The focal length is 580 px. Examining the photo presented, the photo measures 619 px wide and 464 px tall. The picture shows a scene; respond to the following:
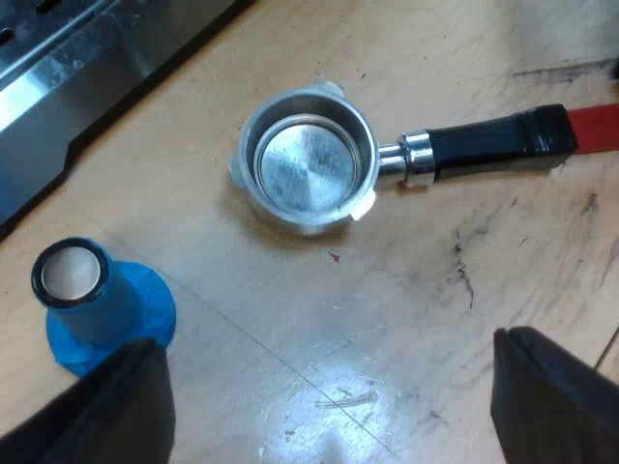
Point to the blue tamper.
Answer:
[98, 304]

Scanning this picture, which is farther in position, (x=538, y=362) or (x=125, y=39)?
(x=125, y=39)

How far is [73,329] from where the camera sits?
0.203 meters

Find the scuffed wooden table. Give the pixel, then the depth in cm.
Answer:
(435, 290), 27.4 cm

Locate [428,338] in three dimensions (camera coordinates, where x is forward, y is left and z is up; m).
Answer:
(0.265, -0.050, -0.042)

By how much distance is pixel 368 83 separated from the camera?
313 millimetres

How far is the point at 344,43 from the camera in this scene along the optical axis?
0.320 metres

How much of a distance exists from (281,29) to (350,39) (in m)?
0.038

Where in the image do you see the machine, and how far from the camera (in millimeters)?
(87, 68), 239 millimeters

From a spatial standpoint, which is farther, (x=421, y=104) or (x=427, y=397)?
(x=421, y=104)

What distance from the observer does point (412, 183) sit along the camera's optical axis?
0.926 ft

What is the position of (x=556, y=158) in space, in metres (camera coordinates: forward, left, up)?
(0.287, -0.116, 0.043)

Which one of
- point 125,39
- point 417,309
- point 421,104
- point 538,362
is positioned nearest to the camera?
point 538,362

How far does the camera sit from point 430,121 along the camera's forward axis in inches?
12.13

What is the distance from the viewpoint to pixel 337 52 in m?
0.318

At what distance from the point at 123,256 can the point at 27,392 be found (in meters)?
0.067

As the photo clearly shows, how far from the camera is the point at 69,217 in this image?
0.876 ft

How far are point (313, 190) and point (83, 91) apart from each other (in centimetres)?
10.4

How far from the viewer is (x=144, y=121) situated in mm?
289

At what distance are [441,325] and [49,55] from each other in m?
0.200
